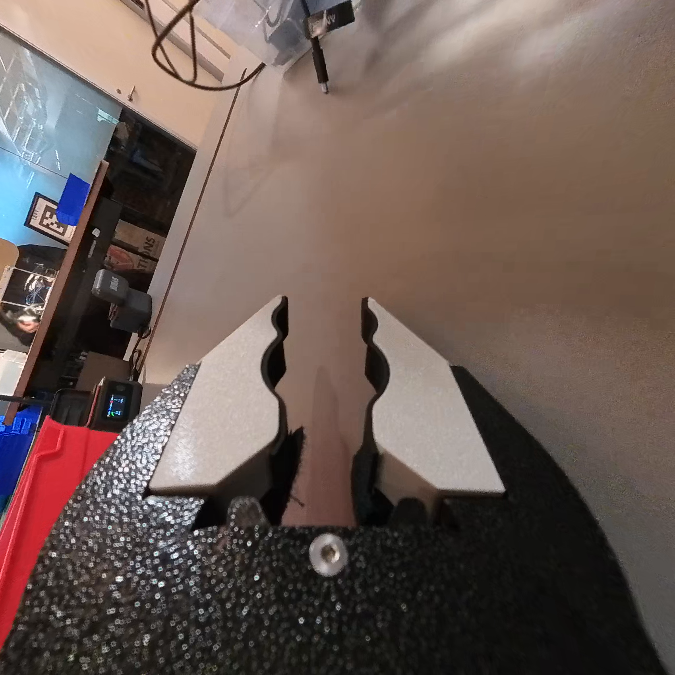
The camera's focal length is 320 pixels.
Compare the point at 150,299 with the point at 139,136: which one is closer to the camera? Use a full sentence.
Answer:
Of the point at 139,136 and the point at 150,299, the one nearer the lens is the point at 150,299.
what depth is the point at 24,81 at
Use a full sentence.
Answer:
The camera sees the point at 24,81 at a depth of 268.2 centimeters.
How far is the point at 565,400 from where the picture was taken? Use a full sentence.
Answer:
From the lens, the point at 565,400 is about 9.8 centimeters away.
